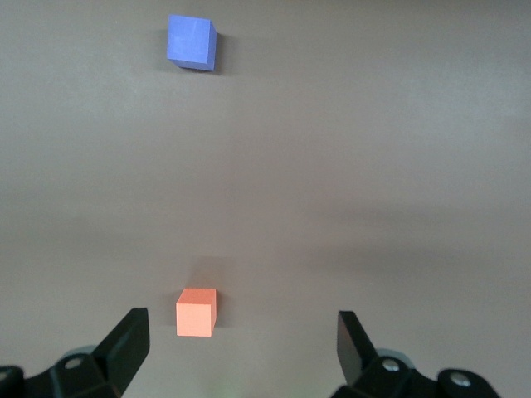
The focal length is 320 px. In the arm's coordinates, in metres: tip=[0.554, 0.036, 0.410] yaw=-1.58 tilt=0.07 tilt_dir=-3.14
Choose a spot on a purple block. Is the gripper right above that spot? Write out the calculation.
Purple block: at (192, 43)
Spot straight below the gripper: (258, 191)
Gap right in the picture ≈ -0.091 m
Gap up in the picture ≈ 0.230 m
Picture right, in the arm's axes = (cos(yaw), sin(yaw)) = (cos(-1.58), sin(-1.58)) = (-0.009, -1.000)
Picture up, in the arm's axes = (-sin(yaw), cos(yaw)) = (1.000, -0.009)
Move = gap right * picture right + gap up * picture up = -0.091 * (-0.009, -1.000) + 0.230 * (1.000, -0.009) = (0.231, 0.089) m
Target = tip + move = (0.554, 0.036) + (0.231, 0.089) = (0.785, 0.125) m
Length of the move = sqrt(0.231^2 + 0.089^2) = 0.248 m
Lined up (within 0.02 m)? 0.248 >= 0.02, so no
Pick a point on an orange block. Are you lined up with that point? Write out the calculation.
Orange block: at (197, 312)
Spot straight below the gripper: (258, 191)
Gap right in the picture ≈ -0.110 m
Gap up in the picture ≈ -0.202 m
Picture right, in the arm's axes = (cos(yaw), sin(yaw)) = (cos(-1.58), sin(-1.58)) = (-0.009, -1.000)
Picture up, in the arm's axes = (-sin(yaw), cos(yaw)) = (1.000, -0.009)
Move = gap right * picture right + gap up * picture up = -0.110 * (-0.009, -1.000) + (-0.202) * (1.000, -0.009) = (-0.201, 0.112) m
Target = tip + move = (0.554, 0.036) + (-0.201, 0.112) = (0.353, 0.148) m
Length of the move = sqrt((-0.201)^2 + 0.112^2) = 0.230 m
Lined up (within 0.02 m)? 0.230 >= 0.02, so no
